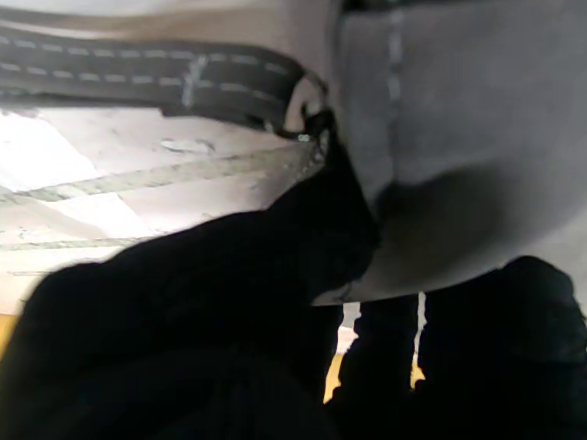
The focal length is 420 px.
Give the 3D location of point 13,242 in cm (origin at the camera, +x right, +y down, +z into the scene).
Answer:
(-13.9, 1.2, 21.9)

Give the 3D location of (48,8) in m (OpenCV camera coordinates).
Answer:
(-0.042, -0.036, 0.077)

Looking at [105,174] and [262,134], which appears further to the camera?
[105,174]

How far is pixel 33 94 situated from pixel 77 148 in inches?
0.91

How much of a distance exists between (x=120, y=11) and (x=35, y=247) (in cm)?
18.2

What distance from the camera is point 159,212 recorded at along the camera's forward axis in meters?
0.16

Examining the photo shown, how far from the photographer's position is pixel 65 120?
11.1 cm

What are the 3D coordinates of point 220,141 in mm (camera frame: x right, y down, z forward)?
(-18, -20, 110)

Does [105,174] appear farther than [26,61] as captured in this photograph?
Yes

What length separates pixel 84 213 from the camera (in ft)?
0.56

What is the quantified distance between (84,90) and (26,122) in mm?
28

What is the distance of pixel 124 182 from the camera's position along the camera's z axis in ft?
0.46

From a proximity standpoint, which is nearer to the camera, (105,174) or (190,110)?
(190,110)

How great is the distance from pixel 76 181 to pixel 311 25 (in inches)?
4.09

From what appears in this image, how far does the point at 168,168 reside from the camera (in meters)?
0.13

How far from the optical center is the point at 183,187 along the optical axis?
13.7cm

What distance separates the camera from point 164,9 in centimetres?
7.5

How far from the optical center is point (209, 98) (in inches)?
3.75

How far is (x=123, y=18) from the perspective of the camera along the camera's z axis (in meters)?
0.08
